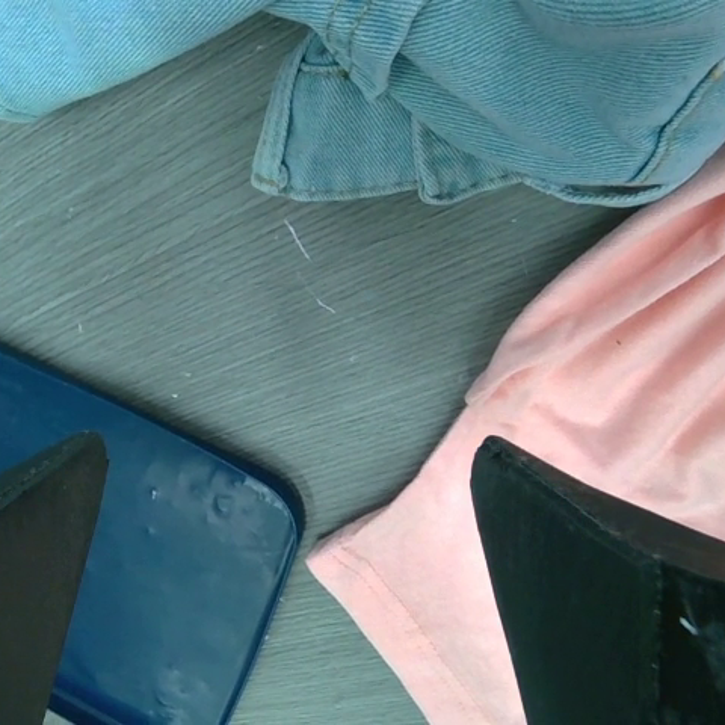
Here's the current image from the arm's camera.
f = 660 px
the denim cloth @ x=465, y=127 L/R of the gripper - right
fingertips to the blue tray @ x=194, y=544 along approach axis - 4.6 cm
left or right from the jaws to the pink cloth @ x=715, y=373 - right
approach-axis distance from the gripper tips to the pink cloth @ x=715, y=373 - 4.5 cm
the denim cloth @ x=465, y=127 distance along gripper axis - 7.6 cm
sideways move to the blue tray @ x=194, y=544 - left by 4.2 cm
